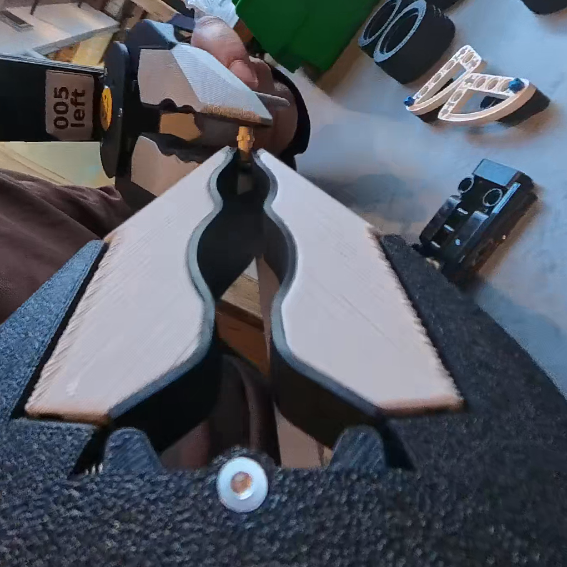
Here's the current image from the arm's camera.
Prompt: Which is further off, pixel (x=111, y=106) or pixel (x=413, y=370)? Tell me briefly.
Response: Pixel (x=111, y=106) is the farther one.

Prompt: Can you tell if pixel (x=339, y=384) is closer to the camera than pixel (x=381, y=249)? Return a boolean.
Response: true

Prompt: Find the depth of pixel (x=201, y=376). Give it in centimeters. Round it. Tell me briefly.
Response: Roughly 7 centimeters.

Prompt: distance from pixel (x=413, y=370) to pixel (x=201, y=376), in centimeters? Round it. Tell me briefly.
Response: Close to 3 centimeters.

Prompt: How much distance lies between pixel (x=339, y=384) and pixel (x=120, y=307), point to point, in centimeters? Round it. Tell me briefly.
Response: About 4 centimeters apart.

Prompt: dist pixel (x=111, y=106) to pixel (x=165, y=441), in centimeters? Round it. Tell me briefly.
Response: approx 20 centimeters

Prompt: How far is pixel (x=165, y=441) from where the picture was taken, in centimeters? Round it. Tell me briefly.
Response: Looks like 8 centimeters.

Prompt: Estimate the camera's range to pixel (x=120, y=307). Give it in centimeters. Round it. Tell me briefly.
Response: Estimated at 8 centimeters.

